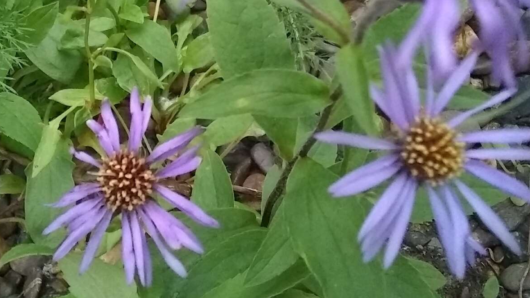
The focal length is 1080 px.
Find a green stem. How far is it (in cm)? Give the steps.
Pixel: (294, 161)
Opposite edges: (260, 223), (338, 92)
Size in the image = √((338 − 260)² + (223 − 92)²) = 152 px
True size ≈ 3.1 cm
Depth = focal length × true size ÷ size in the image = 1080 × 3.1 ÷ 152 = 22.0 cm
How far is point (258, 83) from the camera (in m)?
0.177
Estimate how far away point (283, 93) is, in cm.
18.0
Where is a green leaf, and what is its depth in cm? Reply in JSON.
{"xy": [336, 254], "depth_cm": 18.7}
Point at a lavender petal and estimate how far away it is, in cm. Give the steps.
Pixel: (355, 140)
Opposite edges: (313, 135), (396, 146)
Size in the image = √((396 − 313)² + (146 − 135)²) = 84 px
True size ≈ 1.4 cm
Depth = focal length × true size ÷ size in the image = 1080 × 1.4 ÷ 84 = 18.0 cm
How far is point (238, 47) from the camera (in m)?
0.203
